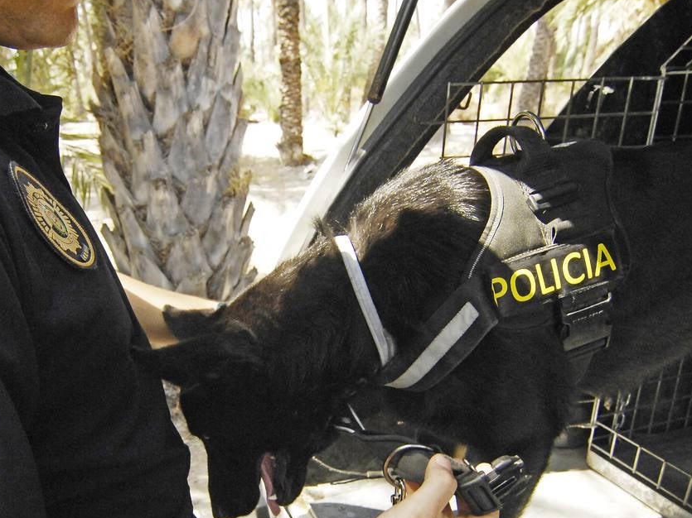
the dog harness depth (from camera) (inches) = 31
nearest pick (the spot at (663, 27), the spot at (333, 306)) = spot at (333, 306)
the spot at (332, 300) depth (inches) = 32
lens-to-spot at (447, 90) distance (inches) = 39
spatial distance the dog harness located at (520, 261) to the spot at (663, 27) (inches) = 21
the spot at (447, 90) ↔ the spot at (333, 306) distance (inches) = 15
